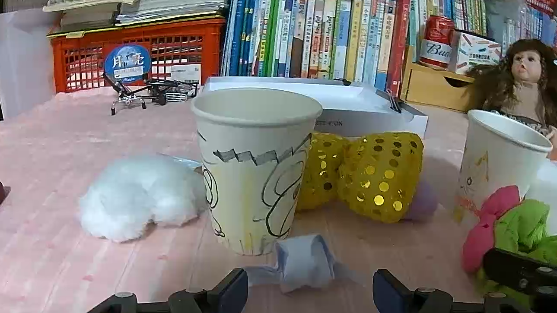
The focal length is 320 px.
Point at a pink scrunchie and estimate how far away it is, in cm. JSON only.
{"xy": [487, 222], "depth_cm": 18.8}
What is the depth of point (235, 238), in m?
0.194
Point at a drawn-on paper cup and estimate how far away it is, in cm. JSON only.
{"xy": [254, 171], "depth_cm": 16.6}
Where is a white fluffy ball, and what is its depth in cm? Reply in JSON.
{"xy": [137, 197], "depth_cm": 18.1}
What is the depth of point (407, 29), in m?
0.575
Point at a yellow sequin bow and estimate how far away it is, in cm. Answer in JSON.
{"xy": [366, 175], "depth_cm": 20.6}
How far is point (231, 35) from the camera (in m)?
0.546
